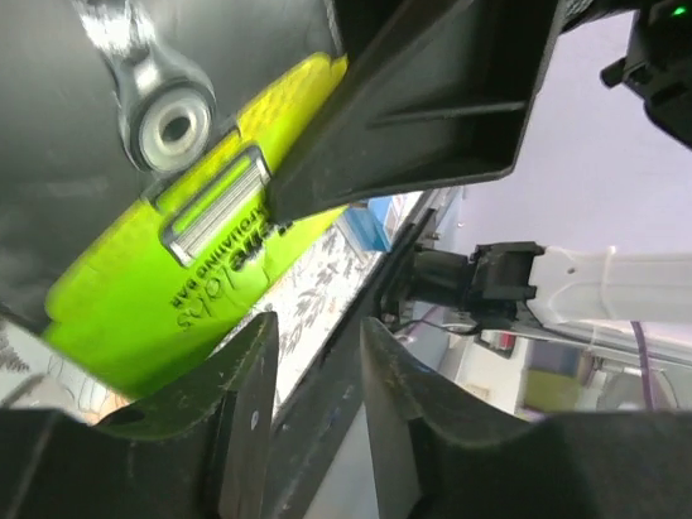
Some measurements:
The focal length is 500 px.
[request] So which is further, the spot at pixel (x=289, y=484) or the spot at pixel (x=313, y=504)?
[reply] The spot at pixel (x=313, y=504).
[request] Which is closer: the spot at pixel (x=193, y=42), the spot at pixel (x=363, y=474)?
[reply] The spot at pixel (x=193, y=42), by the look of it.
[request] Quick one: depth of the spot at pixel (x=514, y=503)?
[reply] I'd say 4.0 centimetres.
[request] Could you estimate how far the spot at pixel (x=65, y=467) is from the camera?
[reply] I'd say 3.3 centimetres.
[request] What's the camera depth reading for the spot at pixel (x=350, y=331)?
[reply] Maybe 43.8 centimetres.
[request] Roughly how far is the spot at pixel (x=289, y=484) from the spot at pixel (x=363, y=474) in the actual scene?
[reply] They're about 22.6 centimetres apart.
